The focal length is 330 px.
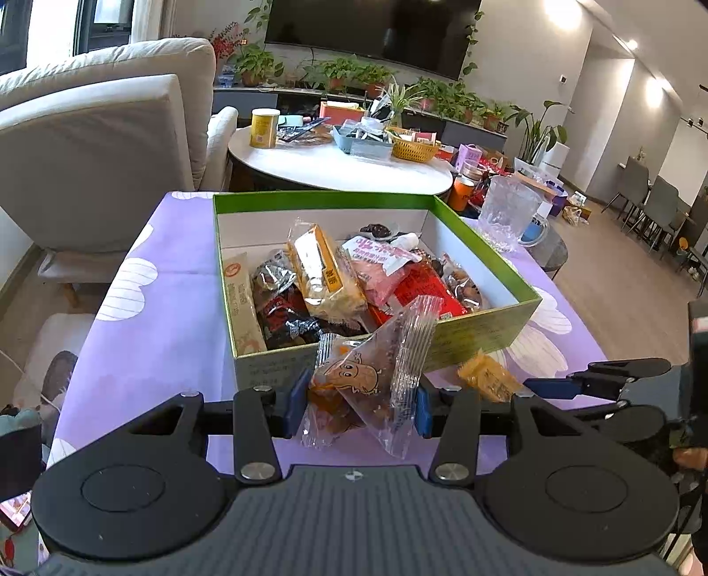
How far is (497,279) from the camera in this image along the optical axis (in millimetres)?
332

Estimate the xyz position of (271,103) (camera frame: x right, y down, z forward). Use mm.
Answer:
(-557, -1308, 1938)

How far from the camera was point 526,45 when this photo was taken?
6.655ft

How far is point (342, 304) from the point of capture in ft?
0.82

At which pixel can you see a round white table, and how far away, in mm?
(336,164), 880 mm

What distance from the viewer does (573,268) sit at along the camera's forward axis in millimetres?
1804

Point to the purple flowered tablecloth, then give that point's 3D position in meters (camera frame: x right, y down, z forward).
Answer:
(168,310), at (-0.166, 0.013, 0.266)

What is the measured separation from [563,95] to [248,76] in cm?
295.5

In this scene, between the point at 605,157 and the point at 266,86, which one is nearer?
the point at 266,86

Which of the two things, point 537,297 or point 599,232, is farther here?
point 599,232

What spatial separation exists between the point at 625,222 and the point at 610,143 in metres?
1.02

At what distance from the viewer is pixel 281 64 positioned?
6.084 feet

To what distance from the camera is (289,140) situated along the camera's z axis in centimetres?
93.1

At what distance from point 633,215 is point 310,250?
16.029 feet

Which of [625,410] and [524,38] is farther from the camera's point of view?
[524,38]

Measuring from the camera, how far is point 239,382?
0.19 metres

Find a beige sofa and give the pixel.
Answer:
(98, 133)

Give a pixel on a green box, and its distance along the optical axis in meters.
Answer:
(482, 330), 0.268 meters

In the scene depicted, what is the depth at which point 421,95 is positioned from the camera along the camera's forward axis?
7.279ft

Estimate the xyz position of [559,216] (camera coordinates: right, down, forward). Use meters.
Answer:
(1.784, -0.691, 2.422)

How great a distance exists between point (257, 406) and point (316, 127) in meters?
1.14
